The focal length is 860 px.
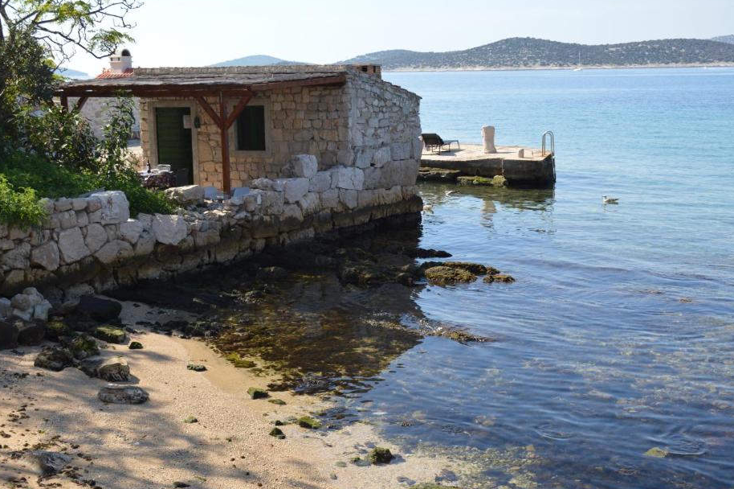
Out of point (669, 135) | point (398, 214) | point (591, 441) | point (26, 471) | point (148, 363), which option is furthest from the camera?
point (669, 135)

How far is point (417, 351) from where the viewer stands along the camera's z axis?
11959 millimetres

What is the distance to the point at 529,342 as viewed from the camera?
12.4 metres

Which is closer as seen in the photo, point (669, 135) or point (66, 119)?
point (66, 119)

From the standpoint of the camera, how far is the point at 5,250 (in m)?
12.0

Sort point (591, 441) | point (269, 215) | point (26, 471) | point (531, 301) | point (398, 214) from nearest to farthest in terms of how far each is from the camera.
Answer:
point (26, 471)
point (591, 441)
point (531, 301)
point (269, 215)
point (398, 214)

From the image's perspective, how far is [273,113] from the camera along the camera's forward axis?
20.3 meters

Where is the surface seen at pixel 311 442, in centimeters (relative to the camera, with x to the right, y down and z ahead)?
(-57, 201, 867)

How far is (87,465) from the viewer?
739cm

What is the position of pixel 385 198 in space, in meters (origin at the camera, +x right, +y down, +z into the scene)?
(0.46, -1.18, 21.95)

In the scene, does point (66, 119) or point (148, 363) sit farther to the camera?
point (66, 119)

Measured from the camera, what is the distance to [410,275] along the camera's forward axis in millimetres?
16048

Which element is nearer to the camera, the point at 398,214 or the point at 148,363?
the point at 148,363

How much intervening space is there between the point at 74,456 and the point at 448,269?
33.0 feet

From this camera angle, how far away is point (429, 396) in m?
10.2

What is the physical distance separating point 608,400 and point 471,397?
5.24ft

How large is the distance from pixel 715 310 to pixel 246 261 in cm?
866

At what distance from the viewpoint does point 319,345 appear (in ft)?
39.5

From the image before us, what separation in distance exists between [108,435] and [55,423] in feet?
1.78

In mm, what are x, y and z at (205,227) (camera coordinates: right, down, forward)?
(-2953, -316, 15753)

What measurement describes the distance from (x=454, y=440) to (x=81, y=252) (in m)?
7.01

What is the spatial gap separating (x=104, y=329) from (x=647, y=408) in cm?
692

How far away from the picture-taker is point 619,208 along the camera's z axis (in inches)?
1016
